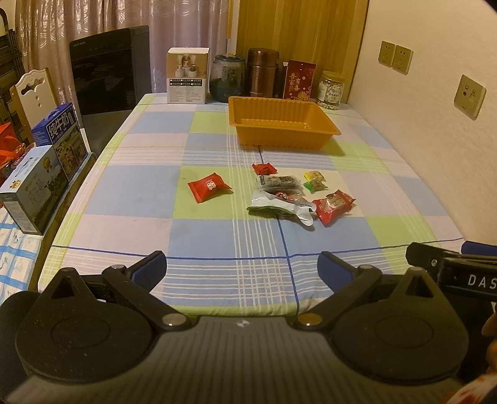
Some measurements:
Q1. I'm trying to figure out if the small red candy or the black appliance is closer to the camera. Which?
a: the small red candy
b: the black appliance
A1. a

Q2. Which of these two is further from the camera: the long red pack, the white box at (x=186, y=75)?
a: the long red pack
b: the white box
A2. b

Q3. Depth estimate for the red box at (x=298, y=81), please.
a: 6118 mm
b: 737 mm
c: 3022 mm
d: 1493 mm
A3. b

Q4. is the long red pack thinner than 100 mm across
a: Yes
b: No
A4. a

Q5. How far into the scene is the white-green pouch, counting from the camera?
a: 905 mm
b: 1407 mm
c: 583 mm
d: 375 mm
A5. d

